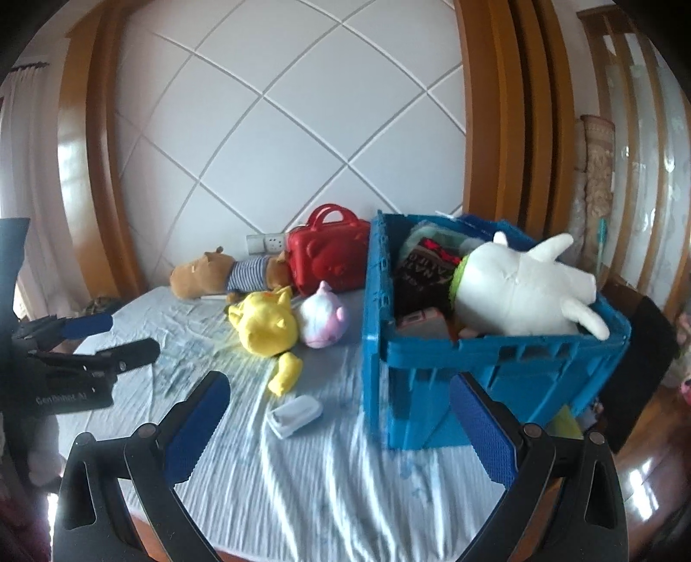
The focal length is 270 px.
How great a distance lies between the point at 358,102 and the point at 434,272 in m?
0.690

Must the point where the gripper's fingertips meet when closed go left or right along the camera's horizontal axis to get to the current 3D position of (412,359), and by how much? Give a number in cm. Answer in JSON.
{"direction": "right", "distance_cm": 7.4}

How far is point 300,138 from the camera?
84.1cm

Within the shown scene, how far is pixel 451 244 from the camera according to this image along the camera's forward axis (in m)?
0.635

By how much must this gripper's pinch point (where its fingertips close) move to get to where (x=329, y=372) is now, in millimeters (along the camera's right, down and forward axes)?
(-25, 151, 490)

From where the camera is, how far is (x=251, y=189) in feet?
3.070

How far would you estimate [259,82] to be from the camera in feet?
2.367

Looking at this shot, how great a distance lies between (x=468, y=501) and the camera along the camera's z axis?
31.1 cm

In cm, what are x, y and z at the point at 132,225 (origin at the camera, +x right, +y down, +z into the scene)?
(-102.2, -33.6, 99.0)

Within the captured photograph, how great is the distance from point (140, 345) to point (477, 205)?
99.2 cm

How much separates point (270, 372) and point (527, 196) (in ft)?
3.442

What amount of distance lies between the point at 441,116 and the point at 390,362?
3.075ft

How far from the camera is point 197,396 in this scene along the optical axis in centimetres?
8.5

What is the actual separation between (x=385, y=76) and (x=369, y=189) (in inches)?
17.84

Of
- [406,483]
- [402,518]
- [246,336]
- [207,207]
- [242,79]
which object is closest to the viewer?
[402,518]

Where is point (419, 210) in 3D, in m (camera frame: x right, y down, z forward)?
(0.309, -0.320, 0.959)

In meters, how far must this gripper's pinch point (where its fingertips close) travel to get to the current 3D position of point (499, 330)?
0.313

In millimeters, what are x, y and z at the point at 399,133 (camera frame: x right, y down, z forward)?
(214, -575, 819)

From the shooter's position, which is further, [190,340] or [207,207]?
[207,207]

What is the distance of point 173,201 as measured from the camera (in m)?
0.946

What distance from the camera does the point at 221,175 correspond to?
0.902m

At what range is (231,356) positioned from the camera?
26.33 inches

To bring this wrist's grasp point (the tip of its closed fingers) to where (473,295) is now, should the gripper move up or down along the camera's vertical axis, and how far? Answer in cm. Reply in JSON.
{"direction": "up", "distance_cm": 3.3}

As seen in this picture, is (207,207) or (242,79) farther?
(207,207)

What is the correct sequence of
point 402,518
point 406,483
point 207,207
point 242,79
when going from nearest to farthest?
point 402,518 < point 406,483 < point 242,79 < point 207,207

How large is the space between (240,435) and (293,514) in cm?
20.4
